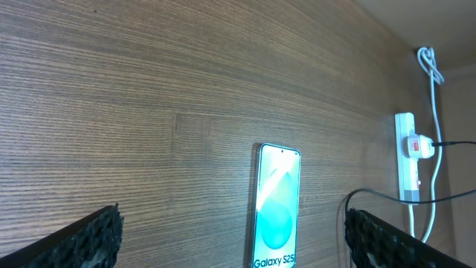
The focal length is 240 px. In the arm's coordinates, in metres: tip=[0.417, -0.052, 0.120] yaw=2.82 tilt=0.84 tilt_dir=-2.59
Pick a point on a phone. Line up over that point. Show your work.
Phone: at (278, 164)
Spot straight below the gripper: (143, 193)
Offset right in the picture ~ 0.154 m
Offset up in the picture ~ 0.029 m
Picture right, in the arm's axes = (cos(yaw), sin(yaw)) = (cos(2.82), sin(2.82)) = (-0.949, 0.316)
Picture up, in the arm's axes = (-sin(yaw), cos(yaw)) = (-0.316, -0.949)
Move = offset right * picture right + offset up * picture up = 0.154 * (-0.949, 0.316) + 0.029 * (-0.316, -0.949) = (-0.155, 0.021) m
Goal = tip + move = (0.417, -0.052) + (-0.155, 0.021) = (0.262, -0.031) m
Distance to move = sqrt((-0.155)**2 + 0.021**2) = 0.156 m
Lined up already (within 0.02 m)? 0.156 >= 0.02, so no
